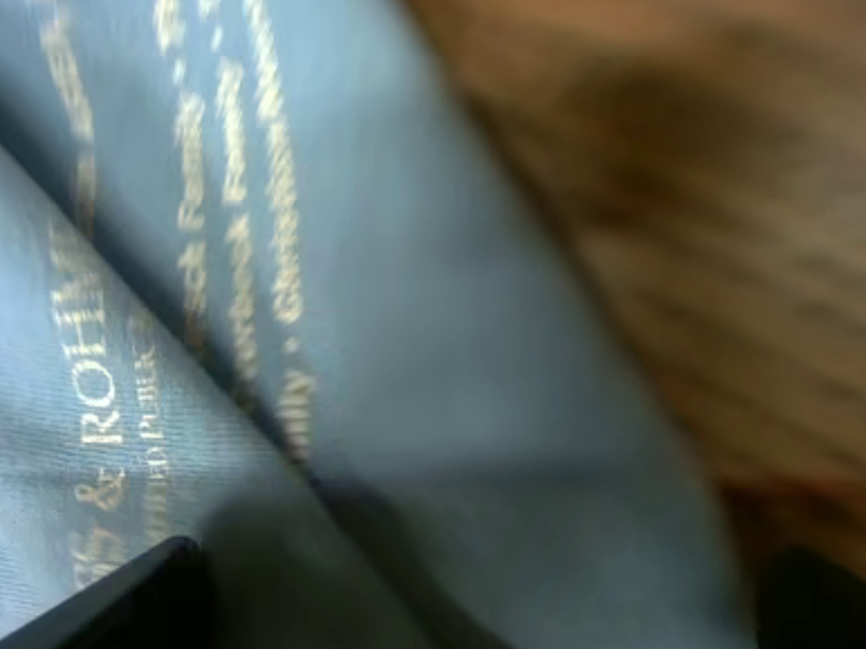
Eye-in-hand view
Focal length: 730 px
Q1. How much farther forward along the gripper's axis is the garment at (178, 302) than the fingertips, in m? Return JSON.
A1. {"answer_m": 0.028}

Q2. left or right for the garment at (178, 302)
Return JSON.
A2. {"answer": "left"}

